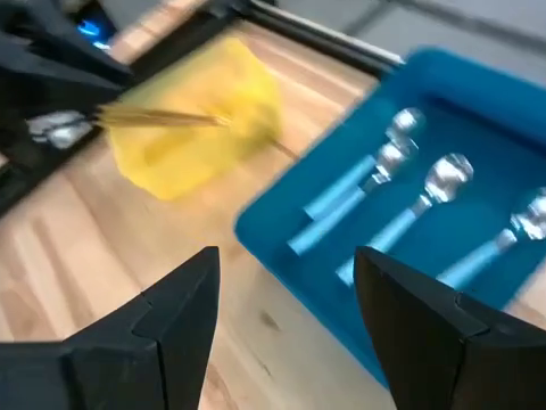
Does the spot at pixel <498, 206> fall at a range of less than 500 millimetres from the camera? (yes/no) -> yes
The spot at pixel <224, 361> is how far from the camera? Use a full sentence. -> The distance from the camera to the spot at pixel <224, 361> is 319 millimetres.
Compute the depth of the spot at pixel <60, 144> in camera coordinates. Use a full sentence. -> Looking through the camera, the spot at pixel <60, 144> is about 495 millimetres away.
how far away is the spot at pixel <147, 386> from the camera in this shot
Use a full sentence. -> The picture puts the spot at pixel <147, 386> at a depth of 52 millimetres.
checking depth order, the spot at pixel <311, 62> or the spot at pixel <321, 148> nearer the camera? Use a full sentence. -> Of the spot at pixel <311, 62> and the spot at pixel <321, 148>, nearest the camera position is the spot at pixel <321, 148>.
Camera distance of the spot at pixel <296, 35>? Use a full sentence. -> The spot at pixel <296, 35> appears at a camera distance of 499 millimetres.
